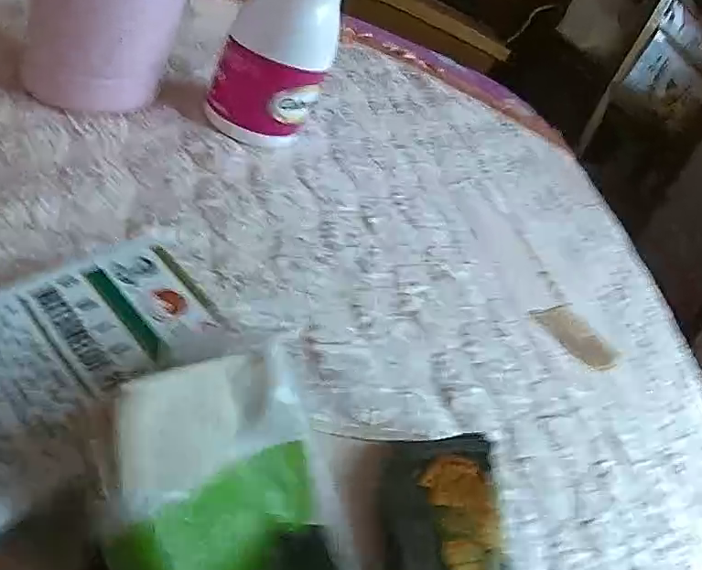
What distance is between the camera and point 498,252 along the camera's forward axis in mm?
307

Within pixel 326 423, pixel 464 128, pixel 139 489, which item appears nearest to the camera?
pixel 139 489

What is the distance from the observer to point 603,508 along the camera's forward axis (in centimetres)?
21.1

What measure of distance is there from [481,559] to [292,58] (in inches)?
8.21

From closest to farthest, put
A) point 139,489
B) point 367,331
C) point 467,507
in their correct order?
point 139,489
point 467,507
point 367,331

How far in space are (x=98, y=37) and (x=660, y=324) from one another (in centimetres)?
41.1

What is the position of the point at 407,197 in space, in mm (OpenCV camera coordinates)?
(31, -47, 296)

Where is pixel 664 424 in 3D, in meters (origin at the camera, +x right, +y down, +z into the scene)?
(0.192, 0.069, 0.292)

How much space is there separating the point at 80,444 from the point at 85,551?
32 millimetres

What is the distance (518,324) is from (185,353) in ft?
0.612

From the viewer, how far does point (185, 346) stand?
0.124 meters

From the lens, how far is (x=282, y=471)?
0.104 metres

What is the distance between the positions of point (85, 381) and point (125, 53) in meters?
0.167

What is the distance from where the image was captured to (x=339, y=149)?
299 mm

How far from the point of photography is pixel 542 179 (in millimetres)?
454

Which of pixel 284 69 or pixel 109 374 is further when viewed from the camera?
pixel 284 69

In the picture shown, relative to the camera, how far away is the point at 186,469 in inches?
3.52

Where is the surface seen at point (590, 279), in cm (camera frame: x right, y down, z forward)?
(16.5, -1.1, 36.1)

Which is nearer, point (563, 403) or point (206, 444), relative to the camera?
point (206, 444)

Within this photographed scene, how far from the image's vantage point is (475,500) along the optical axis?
14.6cm

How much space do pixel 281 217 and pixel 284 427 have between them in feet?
0.438

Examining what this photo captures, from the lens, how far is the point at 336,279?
217 millimetres

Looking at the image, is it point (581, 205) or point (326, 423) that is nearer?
point (326, 423)
